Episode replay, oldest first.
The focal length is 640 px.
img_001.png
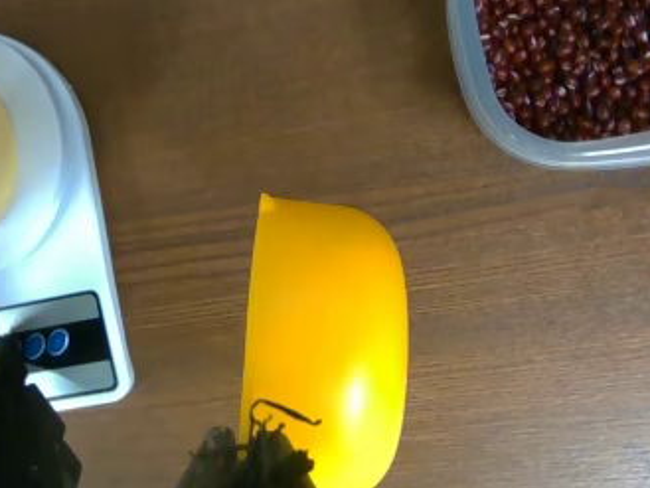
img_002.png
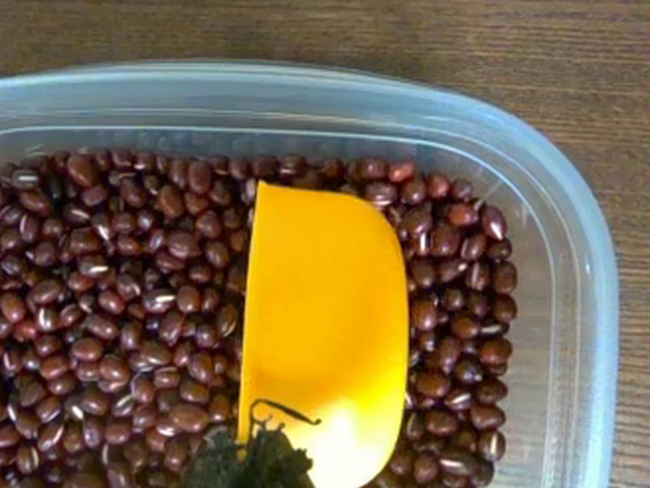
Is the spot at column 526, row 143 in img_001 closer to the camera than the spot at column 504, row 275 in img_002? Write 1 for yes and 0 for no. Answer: 0
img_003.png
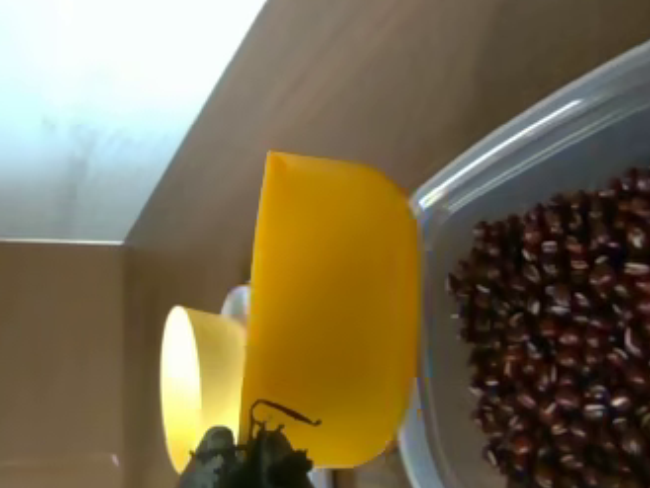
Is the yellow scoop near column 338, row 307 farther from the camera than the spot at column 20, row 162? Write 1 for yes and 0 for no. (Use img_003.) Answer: 0
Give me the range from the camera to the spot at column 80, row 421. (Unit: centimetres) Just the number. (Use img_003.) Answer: 115.0
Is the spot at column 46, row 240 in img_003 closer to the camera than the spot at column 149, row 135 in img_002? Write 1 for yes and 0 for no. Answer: 0
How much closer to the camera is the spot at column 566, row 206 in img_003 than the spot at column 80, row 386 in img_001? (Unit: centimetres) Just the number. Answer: 13.7
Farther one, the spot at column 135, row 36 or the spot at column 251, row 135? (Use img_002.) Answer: spot at column 135, row 36
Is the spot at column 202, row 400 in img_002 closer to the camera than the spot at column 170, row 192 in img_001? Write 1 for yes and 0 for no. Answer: 1
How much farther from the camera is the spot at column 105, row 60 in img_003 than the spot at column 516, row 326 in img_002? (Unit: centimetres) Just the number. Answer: 48.0
